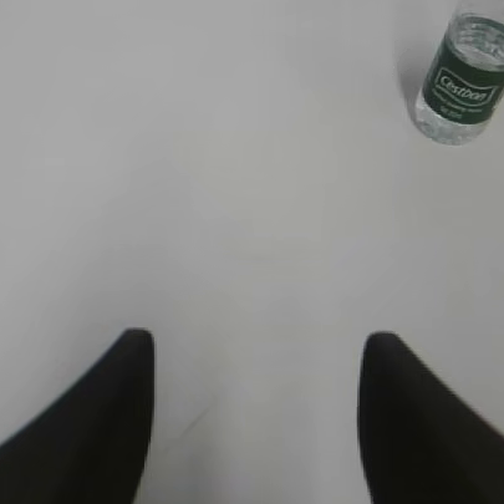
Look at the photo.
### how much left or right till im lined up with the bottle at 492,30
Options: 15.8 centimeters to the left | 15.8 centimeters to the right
15.8 centimeters to the right

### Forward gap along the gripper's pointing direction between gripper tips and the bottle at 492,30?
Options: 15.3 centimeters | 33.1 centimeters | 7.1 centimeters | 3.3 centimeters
33.1 centimeters

